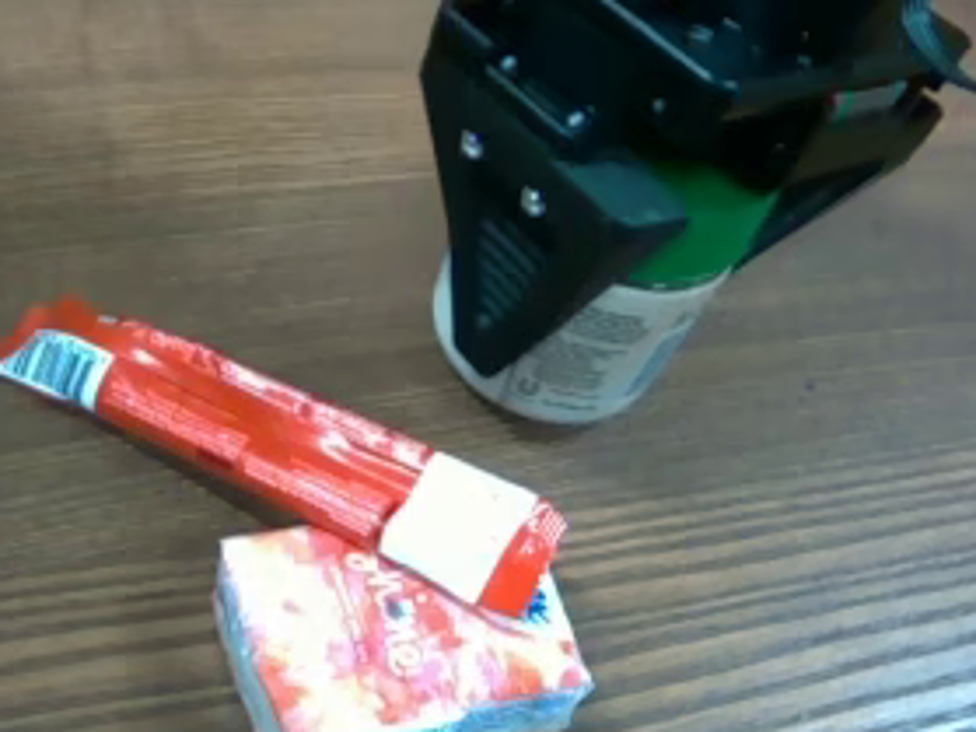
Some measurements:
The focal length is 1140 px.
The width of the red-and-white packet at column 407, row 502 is 2.6 cm.
